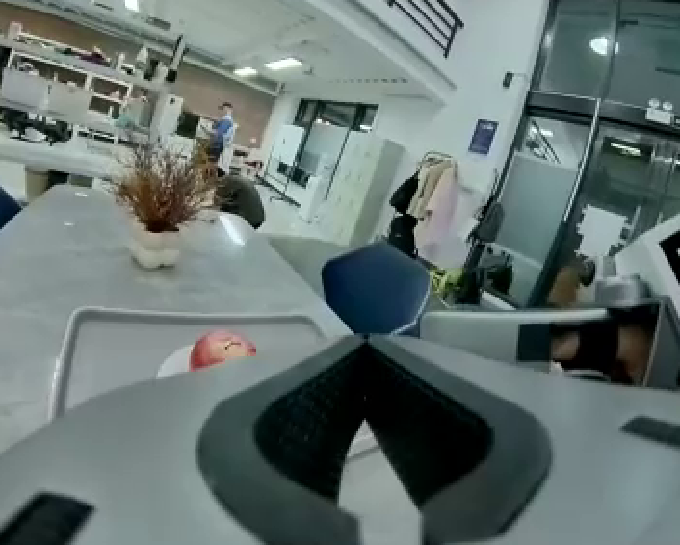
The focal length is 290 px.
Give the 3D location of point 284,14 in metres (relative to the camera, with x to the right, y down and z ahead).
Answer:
(-0.705, -2.857, 2.446)

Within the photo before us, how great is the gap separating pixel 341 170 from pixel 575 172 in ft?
9.98

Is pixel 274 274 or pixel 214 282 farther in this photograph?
pixel 274 274

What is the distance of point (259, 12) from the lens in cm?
251.3

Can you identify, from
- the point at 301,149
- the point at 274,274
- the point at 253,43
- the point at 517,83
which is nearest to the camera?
the point at 274,274

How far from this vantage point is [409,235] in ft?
11.16

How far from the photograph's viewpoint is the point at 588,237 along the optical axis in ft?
7.95

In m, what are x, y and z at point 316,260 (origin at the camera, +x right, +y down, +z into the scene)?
(-0.249, -0.120, 3.162)

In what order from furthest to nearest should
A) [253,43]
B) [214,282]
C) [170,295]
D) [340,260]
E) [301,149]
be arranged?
[301,149] → [253,43] → [340,260] → [214,282] → [170,295]

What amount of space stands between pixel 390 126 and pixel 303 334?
161.39 inches

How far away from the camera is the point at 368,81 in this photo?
3.69 meters

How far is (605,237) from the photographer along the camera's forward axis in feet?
7.51

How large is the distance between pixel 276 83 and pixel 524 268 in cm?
505.6

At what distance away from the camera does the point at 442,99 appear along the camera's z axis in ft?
10.30

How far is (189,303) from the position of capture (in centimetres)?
50.6

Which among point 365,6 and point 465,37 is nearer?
point 365,6

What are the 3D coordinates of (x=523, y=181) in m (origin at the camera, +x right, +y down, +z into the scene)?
(2.119, -0.962, 2.871)

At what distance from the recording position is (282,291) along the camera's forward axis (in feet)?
2.18

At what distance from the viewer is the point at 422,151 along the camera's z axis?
349.7cm

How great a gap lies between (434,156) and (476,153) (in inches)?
20.24

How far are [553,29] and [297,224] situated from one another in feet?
14.59

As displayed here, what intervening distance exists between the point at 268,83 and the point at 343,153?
221.4 cm
